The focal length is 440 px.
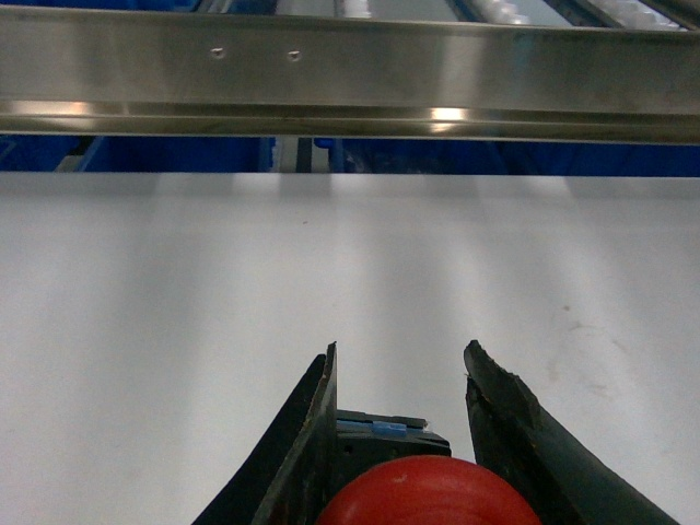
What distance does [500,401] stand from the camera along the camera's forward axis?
0.254ft

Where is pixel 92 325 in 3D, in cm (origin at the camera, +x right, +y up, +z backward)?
(-21.6, -4.3, -35.9)

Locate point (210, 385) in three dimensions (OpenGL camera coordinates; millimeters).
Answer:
(-112, -86, -336)

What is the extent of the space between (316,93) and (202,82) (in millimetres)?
87

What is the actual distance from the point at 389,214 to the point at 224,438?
0.258 m

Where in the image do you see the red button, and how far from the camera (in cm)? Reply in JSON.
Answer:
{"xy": [430, 498], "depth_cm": 6.0}

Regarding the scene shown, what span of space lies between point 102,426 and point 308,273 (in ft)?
0.644

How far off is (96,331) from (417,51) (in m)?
0.335

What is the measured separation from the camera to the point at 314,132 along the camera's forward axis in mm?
364

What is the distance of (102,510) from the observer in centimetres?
28.4

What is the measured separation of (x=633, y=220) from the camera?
1.545 ft

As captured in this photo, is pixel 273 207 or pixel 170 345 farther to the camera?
pixel 273 207

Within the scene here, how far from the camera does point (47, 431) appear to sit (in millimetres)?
310

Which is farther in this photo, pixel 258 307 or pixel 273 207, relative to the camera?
pixel 273 207

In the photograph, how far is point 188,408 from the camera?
1.066 feet

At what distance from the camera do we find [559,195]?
48.6 centimetres

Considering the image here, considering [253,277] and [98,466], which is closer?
[98,466]

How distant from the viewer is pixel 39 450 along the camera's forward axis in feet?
0.993
